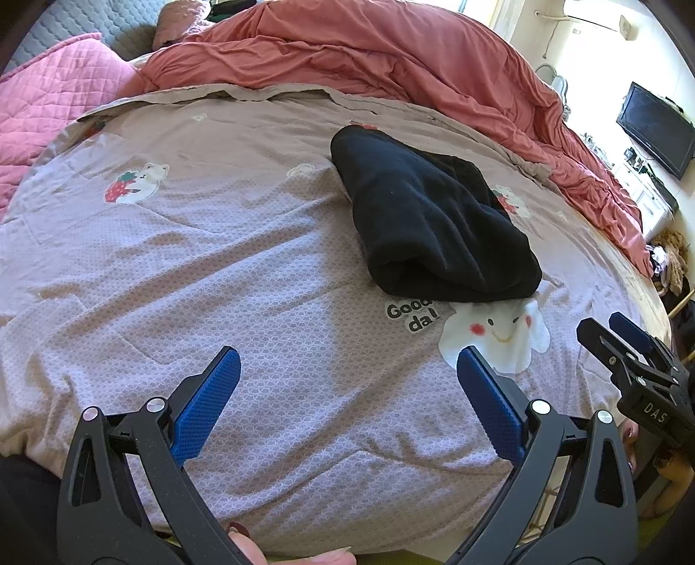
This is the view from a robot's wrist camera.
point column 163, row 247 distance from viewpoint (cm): 19.2
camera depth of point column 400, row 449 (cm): 13.5
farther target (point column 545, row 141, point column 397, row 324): point column 545, row 141
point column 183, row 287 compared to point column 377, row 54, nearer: point column 183, row 287
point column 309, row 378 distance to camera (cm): 15.3
